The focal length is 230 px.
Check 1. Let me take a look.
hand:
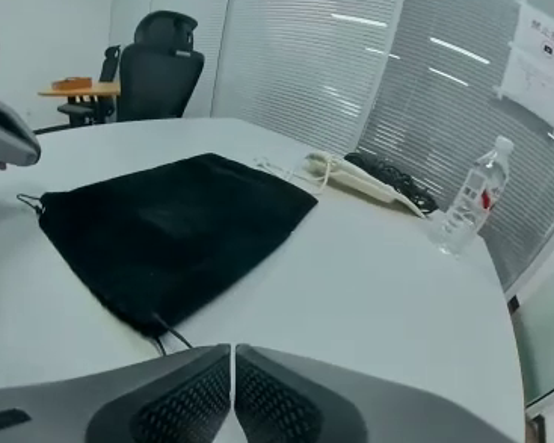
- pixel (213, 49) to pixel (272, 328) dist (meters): 1.877
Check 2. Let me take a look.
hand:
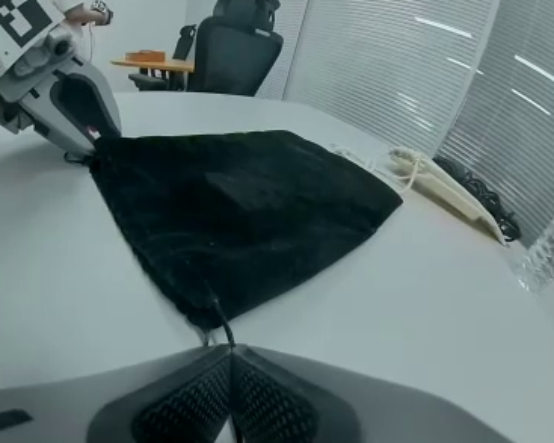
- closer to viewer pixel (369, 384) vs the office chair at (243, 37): pixel (369, 384)
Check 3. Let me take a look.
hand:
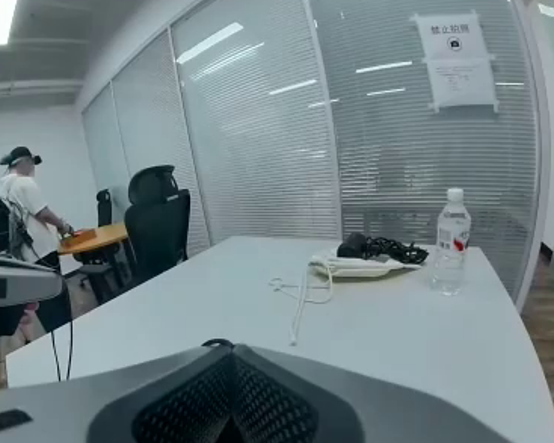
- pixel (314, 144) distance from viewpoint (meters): 1.294
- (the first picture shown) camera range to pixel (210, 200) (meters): 0.298
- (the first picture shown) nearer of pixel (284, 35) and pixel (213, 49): pixel (284, 35)
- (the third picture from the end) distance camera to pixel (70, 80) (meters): 1.094
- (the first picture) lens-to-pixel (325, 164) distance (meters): 0.480
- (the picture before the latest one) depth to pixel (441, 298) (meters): 0.192
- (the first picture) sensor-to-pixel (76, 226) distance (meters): 0.183
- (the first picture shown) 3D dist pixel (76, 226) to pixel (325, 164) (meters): 0.447
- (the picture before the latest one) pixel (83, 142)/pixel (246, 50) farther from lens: pixel (246, 50)
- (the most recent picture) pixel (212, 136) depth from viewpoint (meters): 1.583
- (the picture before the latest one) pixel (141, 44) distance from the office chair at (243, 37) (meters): 2.693
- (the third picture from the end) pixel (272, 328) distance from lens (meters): 0.175
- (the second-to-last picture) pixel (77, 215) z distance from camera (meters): 0.137
